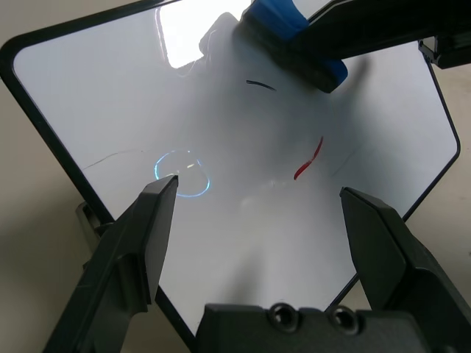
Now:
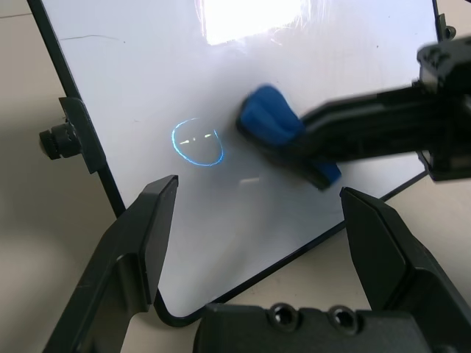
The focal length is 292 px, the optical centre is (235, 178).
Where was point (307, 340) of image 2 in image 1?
on the gripper
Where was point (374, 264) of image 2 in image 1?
on the gripper
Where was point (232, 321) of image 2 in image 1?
on the gripper
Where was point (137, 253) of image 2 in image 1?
on the gripper
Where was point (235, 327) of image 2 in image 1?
on the gripper
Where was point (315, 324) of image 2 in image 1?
on the gripper
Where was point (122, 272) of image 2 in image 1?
on the gripper
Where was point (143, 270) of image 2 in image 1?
on the gripper
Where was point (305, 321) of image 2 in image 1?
on the gripper
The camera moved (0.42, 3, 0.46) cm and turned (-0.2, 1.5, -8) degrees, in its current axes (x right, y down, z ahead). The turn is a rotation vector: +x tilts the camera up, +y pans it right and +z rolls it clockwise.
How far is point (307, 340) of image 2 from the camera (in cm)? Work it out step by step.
In image 1: it moves with the camera, so can't triangulate
Estimated depth ≈ 5.4 cm
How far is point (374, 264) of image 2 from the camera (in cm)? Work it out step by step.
In image 1: it moves with the camera, so can't triangulate
Estimated depth ≈ 9.3 cm
